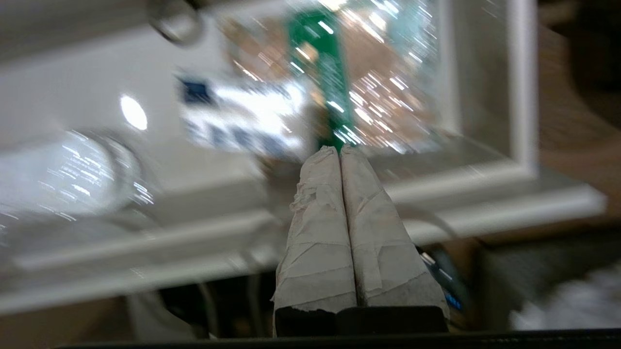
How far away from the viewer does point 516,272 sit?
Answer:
27.8 inches
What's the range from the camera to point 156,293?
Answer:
27.0 inches
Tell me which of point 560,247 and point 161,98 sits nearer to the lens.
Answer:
Point 161,98
